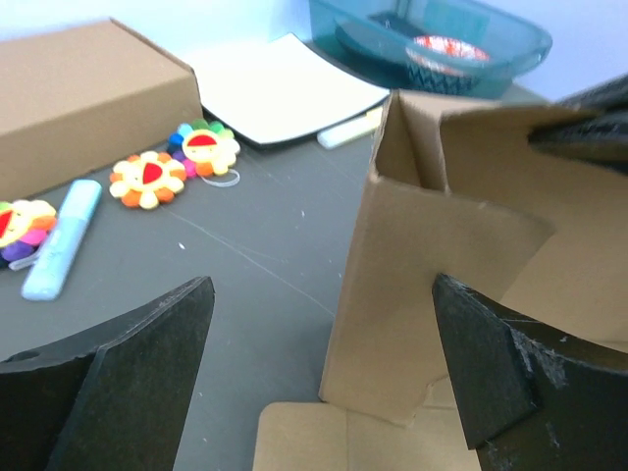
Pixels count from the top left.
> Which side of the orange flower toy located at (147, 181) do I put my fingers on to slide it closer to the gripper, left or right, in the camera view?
left
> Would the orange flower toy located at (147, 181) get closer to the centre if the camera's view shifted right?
no
